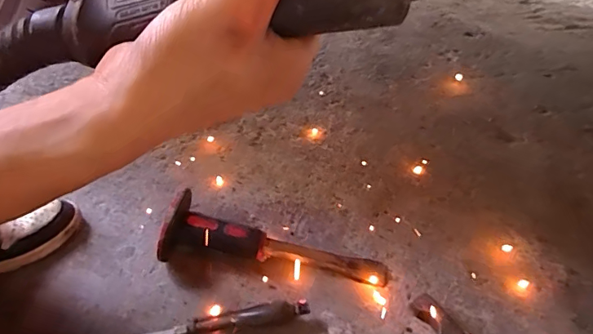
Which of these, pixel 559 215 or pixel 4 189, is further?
pixel 559 215

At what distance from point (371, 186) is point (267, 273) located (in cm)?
19.5

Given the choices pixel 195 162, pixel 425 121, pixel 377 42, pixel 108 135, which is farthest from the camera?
pixel 377 42

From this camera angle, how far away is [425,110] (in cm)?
76.9

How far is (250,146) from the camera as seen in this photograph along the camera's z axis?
68.5 cm

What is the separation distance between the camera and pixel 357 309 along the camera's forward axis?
0.490 meters

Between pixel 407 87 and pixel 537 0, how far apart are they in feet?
1.821

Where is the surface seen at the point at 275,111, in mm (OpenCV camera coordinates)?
(-36, -90, 751)

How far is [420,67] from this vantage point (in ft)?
2.877

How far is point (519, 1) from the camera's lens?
1144 millimetres

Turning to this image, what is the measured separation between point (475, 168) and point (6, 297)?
23.78 inches

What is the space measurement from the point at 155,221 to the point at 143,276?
0.080 metres

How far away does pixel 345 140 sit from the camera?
702 millimetres

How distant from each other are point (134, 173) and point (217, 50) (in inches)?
18.70

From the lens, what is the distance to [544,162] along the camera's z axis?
0.686m

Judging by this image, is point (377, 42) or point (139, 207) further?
point (377, 42)

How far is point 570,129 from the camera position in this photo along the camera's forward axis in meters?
0.744

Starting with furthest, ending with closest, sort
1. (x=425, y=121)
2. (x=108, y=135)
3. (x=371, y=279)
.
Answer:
(x=425, y=121)
(x=371, y=279)
(x=108, y=135)

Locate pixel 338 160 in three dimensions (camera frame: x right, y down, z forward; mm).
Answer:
(56, -10, 666)

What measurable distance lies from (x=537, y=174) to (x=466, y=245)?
0.186m

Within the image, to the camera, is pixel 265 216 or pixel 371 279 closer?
pixel 371 279

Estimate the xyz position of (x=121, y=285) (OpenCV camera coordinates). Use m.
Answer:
(-0.191, 0.129, 0.488)

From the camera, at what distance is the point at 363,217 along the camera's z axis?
23.12 inches
